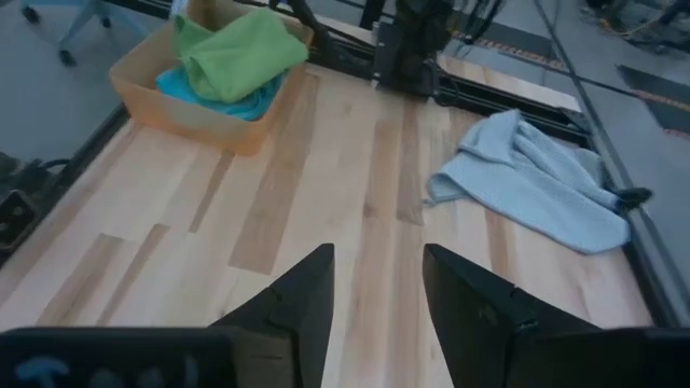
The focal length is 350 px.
Is pixel (578, 43) farther from the camera than pixel (101, 207)? (Y/N) -> Y.
Depth to pixel (317, 252), please. -> The distance from the camera to pixel (317, 252) comes out to 97 mm.
Is pixel (214, 185) located more distant from the camera compared to pixel (70, 54)? (Y/N) -> N.
Camera-to-pixel (122, 255) range? -> Measured from the camera, pixel (122, 255) is 342 mm away.
At what distance from the camera does pixel (124, 218) appear? -> The depth at pixel (124, 218) is 366 mm.
How far does pixel (122, 255) sit from pixel (70, 54)? -> The straight-line distance between pixel (70, 54) and pixel (122, 255) is 1957 mm.
